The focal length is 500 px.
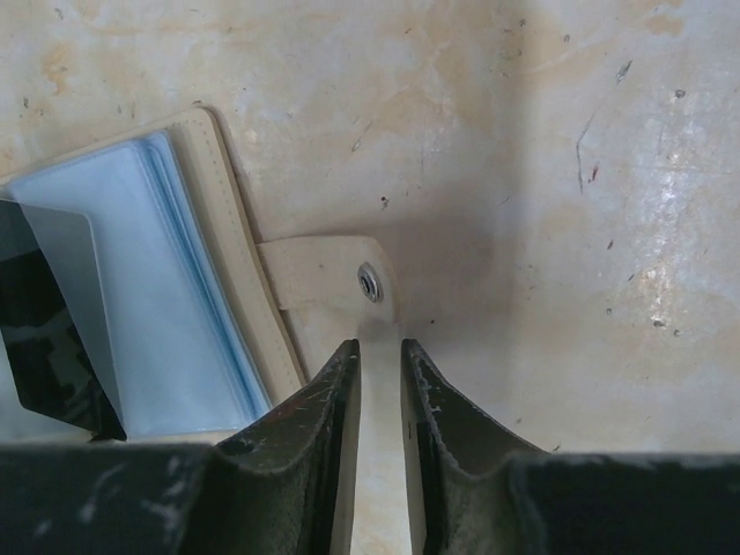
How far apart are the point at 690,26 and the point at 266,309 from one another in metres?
0.13

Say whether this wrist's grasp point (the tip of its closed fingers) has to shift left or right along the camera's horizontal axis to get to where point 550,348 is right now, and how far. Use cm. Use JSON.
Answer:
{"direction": "right", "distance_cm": 4.7}

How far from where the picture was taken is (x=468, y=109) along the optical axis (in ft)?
0.41

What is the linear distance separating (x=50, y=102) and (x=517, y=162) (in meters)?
0.14

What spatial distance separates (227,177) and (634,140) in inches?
4.29

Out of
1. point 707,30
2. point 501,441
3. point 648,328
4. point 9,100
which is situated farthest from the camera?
point 9,100

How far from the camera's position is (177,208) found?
15.1 cm

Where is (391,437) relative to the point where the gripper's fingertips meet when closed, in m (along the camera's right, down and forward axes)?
(0.004, 0.031, 0.015)

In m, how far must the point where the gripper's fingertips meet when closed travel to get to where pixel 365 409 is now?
0.03

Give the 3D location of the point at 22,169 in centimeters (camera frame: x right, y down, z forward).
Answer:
(-11.7, -3.6, 17.3)

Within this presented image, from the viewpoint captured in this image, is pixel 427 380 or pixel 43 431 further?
pixel 43 431

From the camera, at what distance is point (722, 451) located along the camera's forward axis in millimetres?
132

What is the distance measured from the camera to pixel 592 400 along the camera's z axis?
138 mm

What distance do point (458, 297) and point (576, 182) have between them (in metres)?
0.04

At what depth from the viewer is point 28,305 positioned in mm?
178

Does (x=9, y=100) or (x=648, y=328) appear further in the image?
(x=9, y=100)

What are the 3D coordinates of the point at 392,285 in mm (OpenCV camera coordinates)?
(7, 2, 145)

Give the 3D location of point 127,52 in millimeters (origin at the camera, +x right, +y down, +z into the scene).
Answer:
(-70, -65, 147)

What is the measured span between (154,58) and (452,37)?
0.09 metres

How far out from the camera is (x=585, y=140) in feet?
0.39

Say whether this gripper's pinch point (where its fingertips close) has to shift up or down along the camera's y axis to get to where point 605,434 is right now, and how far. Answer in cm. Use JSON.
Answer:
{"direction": "down", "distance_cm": 2.4}

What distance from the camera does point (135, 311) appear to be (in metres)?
0.16

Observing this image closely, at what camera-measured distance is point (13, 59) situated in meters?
0.16

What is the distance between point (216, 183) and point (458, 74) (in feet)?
0.25

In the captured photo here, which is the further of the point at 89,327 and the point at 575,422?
the point at 89,327

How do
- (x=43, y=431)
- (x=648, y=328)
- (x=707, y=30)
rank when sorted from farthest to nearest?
1. (x=43, y=431)
2. (x=648, y=328)
3. (x=707, y=30)

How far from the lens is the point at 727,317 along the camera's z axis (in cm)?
12.0
